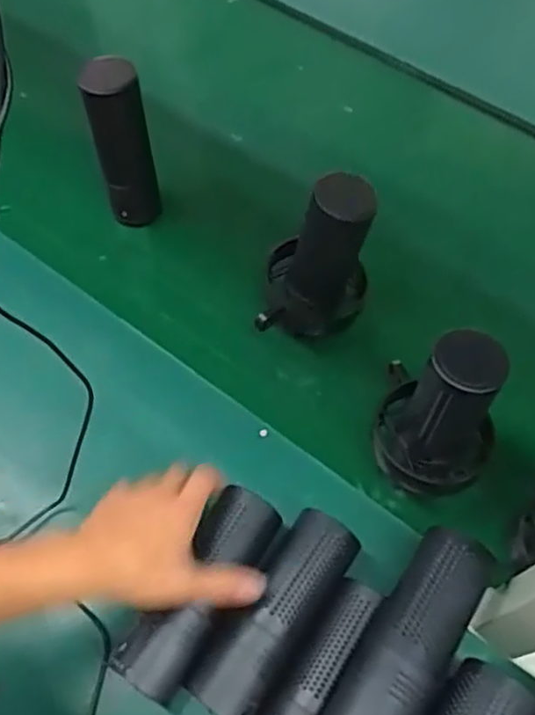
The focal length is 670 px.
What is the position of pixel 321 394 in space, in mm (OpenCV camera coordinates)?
(57, 39, 711)

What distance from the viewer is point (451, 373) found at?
1.557ft

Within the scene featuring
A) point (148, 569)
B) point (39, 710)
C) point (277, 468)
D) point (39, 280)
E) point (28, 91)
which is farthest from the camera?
point (28, 91)

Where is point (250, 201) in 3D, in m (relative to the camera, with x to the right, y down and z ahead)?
(-0.020, -0.187, 0.821)

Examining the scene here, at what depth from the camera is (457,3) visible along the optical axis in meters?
1.376

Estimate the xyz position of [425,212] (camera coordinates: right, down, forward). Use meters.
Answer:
(0.206, -0.188, 0.892)

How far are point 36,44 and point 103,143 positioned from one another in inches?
12.37

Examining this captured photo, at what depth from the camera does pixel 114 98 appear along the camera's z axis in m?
0.605

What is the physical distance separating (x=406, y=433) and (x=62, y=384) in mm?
334

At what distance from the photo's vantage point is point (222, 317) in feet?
2.438

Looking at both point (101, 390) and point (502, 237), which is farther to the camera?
point (502, 237)

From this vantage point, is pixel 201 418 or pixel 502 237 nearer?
pixel 201 418

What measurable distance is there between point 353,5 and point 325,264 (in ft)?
3.266

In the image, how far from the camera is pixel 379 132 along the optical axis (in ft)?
2.825

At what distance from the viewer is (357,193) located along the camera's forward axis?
0.542m

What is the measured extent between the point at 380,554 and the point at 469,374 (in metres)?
0.185

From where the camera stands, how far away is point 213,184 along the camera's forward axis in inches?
31.73

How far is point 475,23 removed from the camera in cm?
140.4

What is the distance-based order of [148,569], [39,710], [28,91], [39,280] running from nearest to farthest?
[148,569], [39,710], [39,280], [28,91]

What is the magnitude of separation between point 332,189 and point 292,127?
328 mm

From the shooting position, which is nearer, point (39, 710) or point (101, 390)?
point (39, 710)

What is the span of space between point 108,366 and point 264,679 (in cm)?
32.1

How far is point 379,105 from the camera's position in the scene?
0.852 metres
